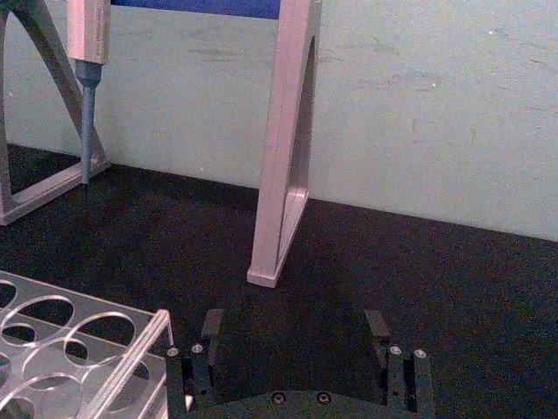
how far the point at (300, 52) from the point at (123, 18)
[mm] Straight line: 273 mm.
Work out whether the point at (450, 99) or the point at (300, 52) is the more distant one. I'd go with the point at (450, 99).
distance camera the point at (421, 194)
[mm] 415 mm from the camera.
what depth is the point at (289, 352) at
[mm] 246 mm or so.
